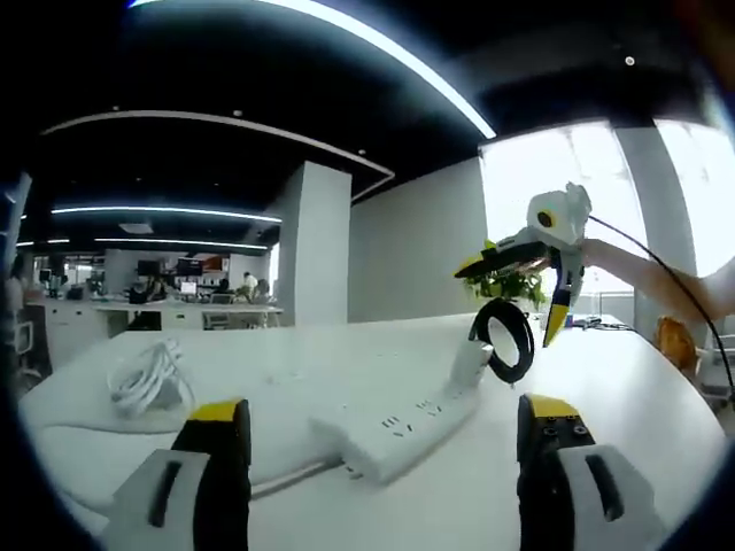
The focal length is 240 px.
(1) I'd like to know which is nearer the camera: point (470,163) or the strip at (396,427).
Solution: strip at (396,427)
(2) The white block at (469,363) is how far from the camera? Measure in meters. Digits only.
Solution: 0.256
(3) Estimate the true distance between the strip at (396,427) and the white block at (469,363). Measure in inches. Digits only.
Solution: 5.0
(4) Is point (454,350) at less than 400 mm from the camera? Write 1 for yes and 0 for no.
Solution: 0
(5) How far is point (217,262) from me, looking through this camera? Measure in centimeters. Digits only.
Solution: 429.9
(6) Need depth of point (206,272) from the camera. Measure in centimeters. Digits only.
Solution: 411.2
